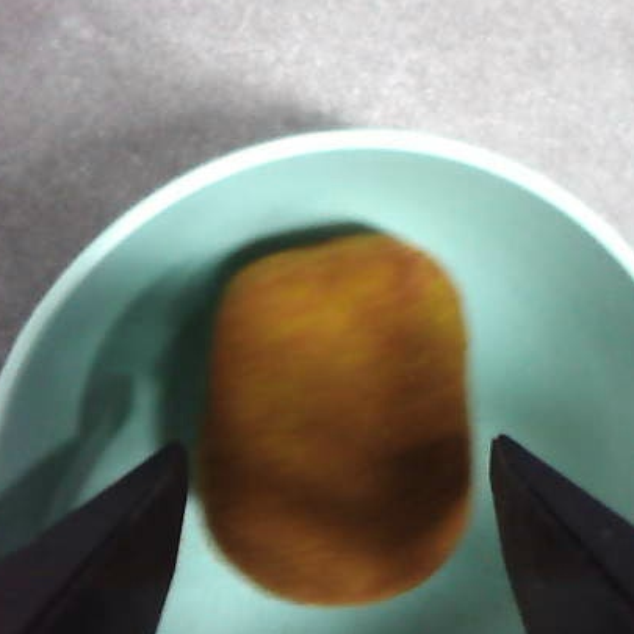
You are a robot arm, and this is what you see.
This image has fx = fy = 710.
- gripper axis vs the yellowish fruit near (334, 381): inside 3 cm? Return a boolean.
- true
